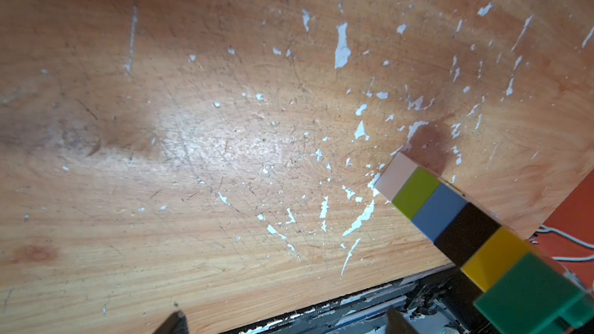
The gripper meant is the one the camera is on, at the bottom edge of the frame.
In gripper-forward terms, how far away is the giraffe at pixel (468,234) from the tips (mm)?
58 mm
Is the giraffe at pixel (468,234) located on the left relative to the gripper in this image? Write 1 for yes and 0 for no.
0
